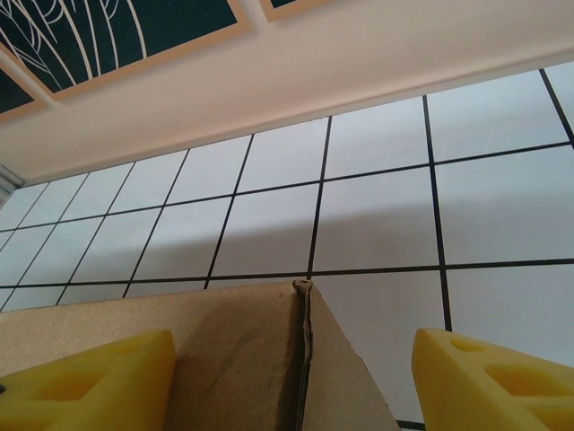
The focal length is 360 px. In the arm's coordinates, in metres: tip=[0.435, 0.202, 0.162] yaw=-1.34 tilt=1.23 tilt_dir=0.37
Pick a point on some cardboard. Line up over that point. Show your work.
Cardboard: at (267, 361)
Spot straight below the gripper: (294, 350)
Error right in the picture ≈ -0.001 m
Error up in the picture ≈ -0.008 m
Picture right, in the arm's axes = (cos(yaw), sin(yaw)) = (cos(-1.34), sin(-1.34)) = (0.229, -0.973)
Picture up, in the arm's axes = (-sin(yaw), cos(yaw)) = (0.973, 0.229)
Move = error right × picture right + error up × picture up = -0.001 × (0.229, -0.973) + (-0.008) × (0.973, 0.229) = (-0.008, -0.001) m
Goal = tip + move = (0.435, 0.202) + (-0.008, -0.001) = (0.427, 0.201) m
Distance to move = √((-0.008)² + (-0.001)²) = 0.008 m
Already lined up (within 0.02 m)? 0.008 < 0.02, so yes
